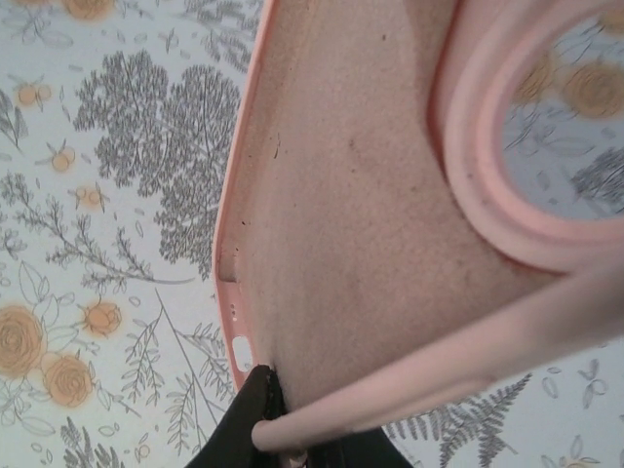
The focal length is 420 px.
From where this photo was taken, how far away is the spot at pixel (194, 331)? Roughly 21.6 cm.
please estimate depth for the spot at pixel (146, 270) Maybe 22.1 cm.
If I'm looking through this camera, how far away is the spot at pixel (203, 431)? Its depth is about 21.2 cm.
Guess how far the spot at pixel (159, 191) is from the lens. 22.4 cm or so.
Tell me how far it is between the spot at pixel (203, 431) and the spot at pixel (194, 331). Somewhere around 5.2 cm.
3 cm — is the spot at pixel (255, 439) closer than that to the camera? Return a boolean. False
